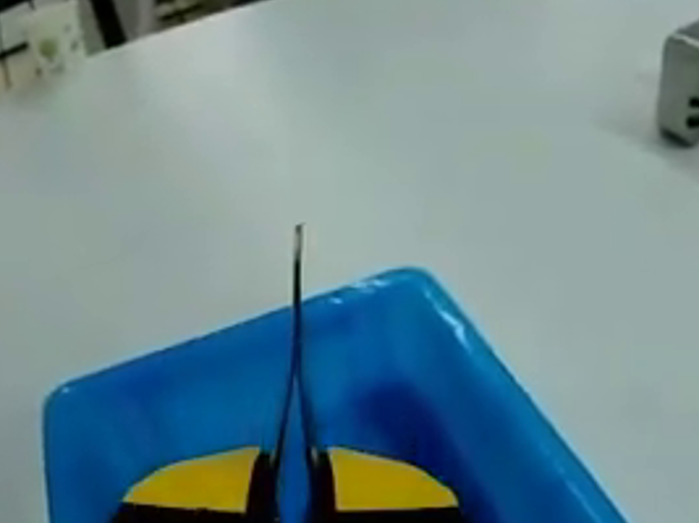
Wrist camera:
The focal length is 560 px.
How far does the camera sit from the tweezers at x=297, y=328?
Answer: About 16.0 cm.
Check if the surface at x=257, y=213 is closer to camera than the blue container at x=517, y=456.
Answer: No.
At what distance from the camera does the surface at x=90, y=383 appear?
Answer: About 14.6 cm.
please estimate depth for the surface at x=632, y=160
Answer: About 28.5 cm.
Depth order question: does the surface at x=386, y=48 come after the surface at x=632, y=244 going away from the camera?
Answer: Yes.
